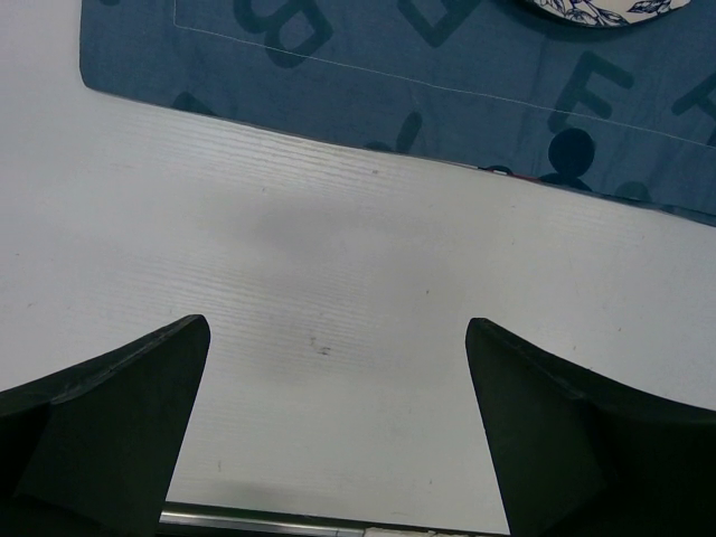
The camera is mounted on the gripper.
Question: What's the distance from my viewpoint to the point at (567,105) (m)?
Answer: 0.297 m from the camera.

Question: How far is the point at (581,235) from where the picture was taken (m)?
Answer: The depth is 0.320 m.

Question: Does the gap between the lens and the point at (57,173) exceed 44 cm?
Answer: no

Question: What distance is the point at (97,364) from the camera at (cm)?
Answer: Its depth is about 9.8 cm.

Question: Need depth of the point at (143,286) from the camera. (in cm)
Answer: 28.8 cm, roughly.

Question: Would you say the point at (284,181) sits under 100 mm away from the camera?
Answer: no

